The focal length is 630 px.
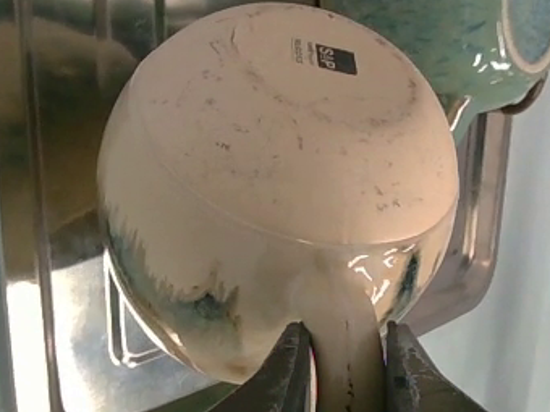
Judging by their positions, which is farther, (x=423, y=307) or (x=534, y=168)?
(x=534, y=168)

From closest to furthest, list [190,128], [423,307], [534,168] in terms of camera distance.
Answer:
[190,128] → [423,307] → [534,168]

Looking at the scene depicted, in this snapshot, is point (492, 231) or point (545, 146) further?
point (545, 146)

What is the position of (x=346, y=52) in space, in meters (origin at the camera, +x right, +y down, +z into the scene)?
(0.020, -0.042, 0.178)

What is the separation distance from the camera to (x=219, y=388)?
28.2 centimetres

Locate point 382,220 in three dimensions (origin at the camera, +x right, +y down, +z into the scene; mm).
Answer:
(25, 3, 142)

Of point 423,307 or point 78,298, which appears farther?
point 423,307

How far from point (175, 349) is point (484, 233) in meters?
0.338

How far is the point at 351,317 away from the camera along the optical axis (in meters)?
0.126

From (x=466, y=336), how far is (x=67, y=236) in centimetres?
33.3

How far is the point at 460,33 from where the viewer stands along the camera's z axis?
0.251 metres

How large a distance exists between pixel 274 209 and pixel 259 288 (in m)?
0.017

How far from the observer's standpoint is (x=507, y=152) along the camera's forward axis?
44.4cm

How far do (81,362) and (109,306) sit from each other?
0.073ft

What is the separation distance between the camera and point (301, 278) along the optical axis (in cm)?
13.4

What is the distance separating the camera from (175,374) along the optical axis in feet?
0.866

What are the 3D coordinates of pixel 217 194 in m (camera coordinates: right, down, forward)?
(-0.012, -0.002, 0.138)

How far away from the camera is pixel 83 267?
0.229 meters

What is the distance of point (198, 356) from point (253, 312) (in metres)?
0.022

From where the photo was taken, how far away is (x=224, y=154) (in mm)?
144

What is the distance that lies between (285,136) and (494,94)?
6.16 inches

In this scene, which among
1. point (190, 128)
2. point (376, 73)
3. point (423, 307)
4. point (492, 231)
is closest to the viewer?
point (190, 128)

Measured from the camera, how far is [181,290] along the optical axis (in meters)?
0.145
